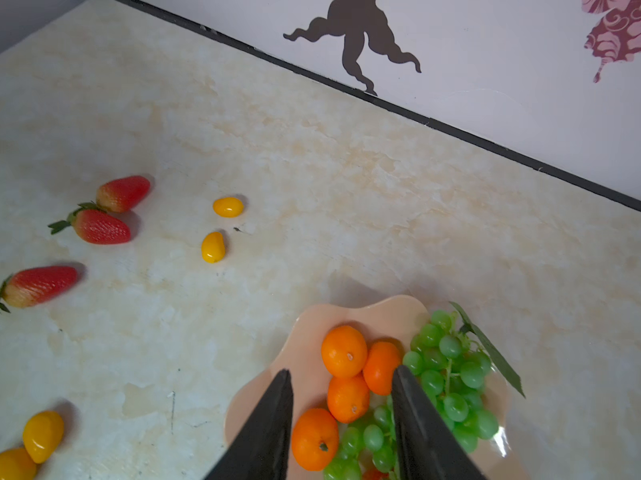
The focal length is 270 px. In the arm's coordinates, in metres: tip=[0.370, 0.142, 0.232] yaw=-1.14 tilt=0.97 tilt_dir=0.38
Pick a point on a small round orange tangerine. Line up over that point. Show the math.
Small round orange tangerine: at (348, 391)
Going straight down, the gripper lands at: (330, 389)
Offset right in the image ≈ 0.017 m
Offset up in the image ≈ -0.001 m
Image right, in the arm's axes = (cos(yaw), sin(yaw)) = (cos(-1.14), sin(-1.14)) = (0.418, -0.909)
Image up, in the arm's axes = (-sin(yaw), cos(yaw)) = (0.909, 0.418)
Move = offset right * image right + offset up * image up = 0.017 * (0.418, -0.909) + (-0.001) * (0.909, 0.418) = (0.006, -0.016) m
Target = tip + move = (0.370, 0.142) + (0.006, -0.016) = (0.376, 0.126) m
Distance to move = sqrt(0.006^2 + (-0.016)^2) = 0.017 m
Lined up before moving (within 0.02 m)? 0.017 < 0.02, so yes
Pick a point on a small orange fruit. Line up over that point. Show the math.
Small orange fruit: at (342, 349)
Going straight down, the gripper lands at: (330, 389)
Offset right in the image ≈ 0.010 m
Offset up in the image ≈ 0.031 m
Image right, in the arm's axes = (cos(yaw), sin(yaw)) = (cos(-1.14), sin(-1.14)) = (0.418, -0.909)
Image up, in the arm's axes = (-sin(yaw), cos(yaw)) = (0.909, 0.418)
Move = offset right * image right + offset up * image up = 0.010 * (0.418, -0.909) + 0.031 * (0.909, 0.418) = (0.032, 0.004) m
Target = tip + move = (0.370, 0.142) + (0.032, 0.004) = (0.402, 0.146) m
Distance to move = sqrt(0.032^2 + 0.004^2) = 0.032 m
Lined up before moving (within 0.02 m)? 0.032 >= 0.02, so no
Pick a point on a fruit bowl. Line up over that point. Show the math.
Fruit bowl: at (393, 319)
Going straight down, the gripper lands at: (330, 389)
Offset right in the image ≈ 0.061 m
Offset up in the image ≈ 0.059 m
Image right, in the arm's axes = (cos(yaw), sin(yaw)) = (cos(-1.14), sin(-1.14)) = (0.418, -0.909)
Image up, in the arm's axes = (-sin(yaw), cos(yaw)) = (0.909, 0.418)
Move = offset right * image right + offset up * image up = 0.061 * (0.418, -0.909) + 0.059 * (0.909, 0.418) = (0.079, -0.031) m
Target = tip + move = (0.370, 0.142) + (0.079, -0.031) = (0.449, 0.111) m
Distance to move = sqrt(0.079^2 + (-0.031)^2) = 0.085 m
Lined up before moving (within 0.02 m)? 0.085 >= 0.02, so no
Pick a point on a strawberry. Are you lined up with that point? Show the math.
Strawberry: at (121, 194)
Going straight down, the gripper lands at: (330, 389)
Offset right in the image ≈ -0.269 m
Offset up in the image ≈ 0.198 m
Image right, in the arm's axes = (cos(yaw), sin(yaw)) = (cos(-1.14), sin(-1.14)) = (0.418, -0.909)
Image up, in the arm's axes = (-sin(yaw), cos(yaw)) = (0.909, 0.418)
Move = offset right * image right + offset up * image up = -0.269 * (0.418, -0.909) + 0.198 * (0.909, 0.418) = (0.068, 0.327) m
Target = tip + move = (0.370, 0.142) + (0.068, 0.327) = (0.438, 0.469) m
Distance to move = sqrt(0.068^2 + 0.327^2) = 0.334 m
Lined up (within 0.02 m)? 0.334 >= 0.02, so no
